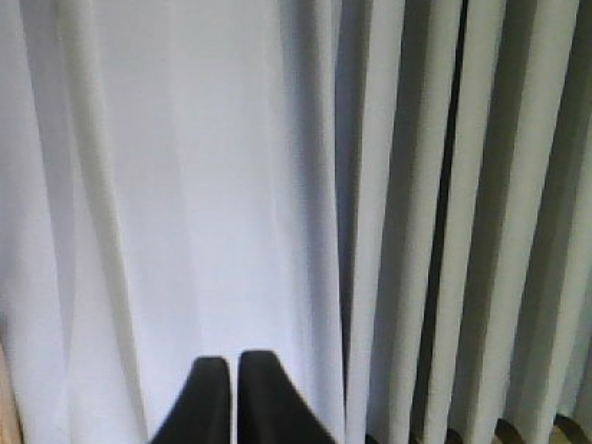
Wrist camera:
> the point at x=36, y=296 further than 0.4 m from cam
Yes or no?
yes
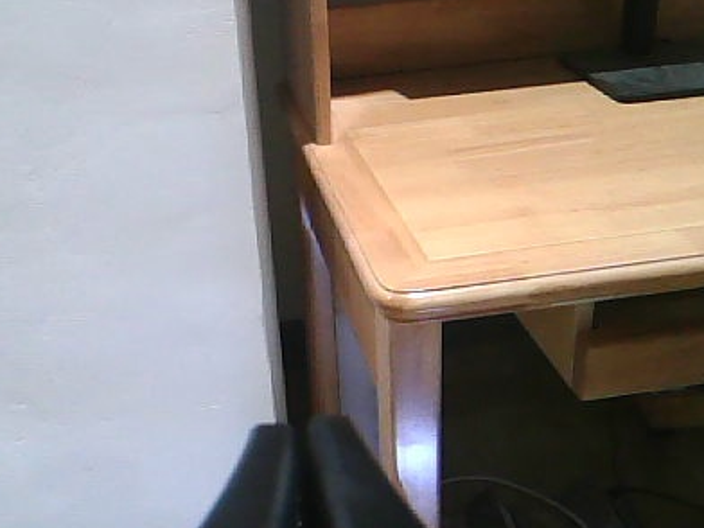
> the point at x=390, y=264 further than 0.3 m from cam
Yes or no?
yes
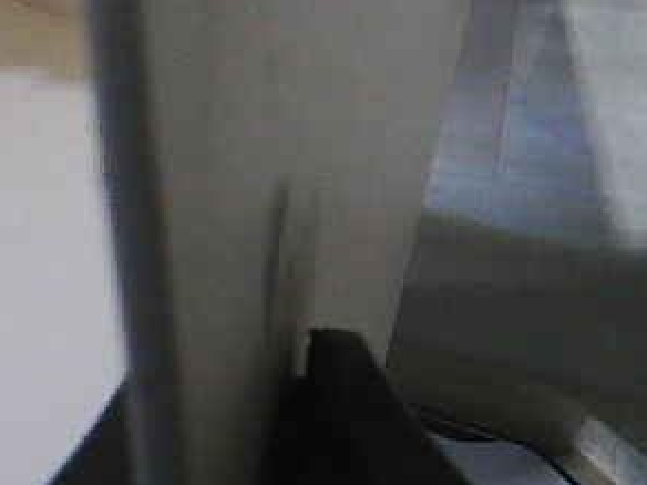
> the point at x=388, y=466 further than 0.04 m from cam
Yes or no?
yes
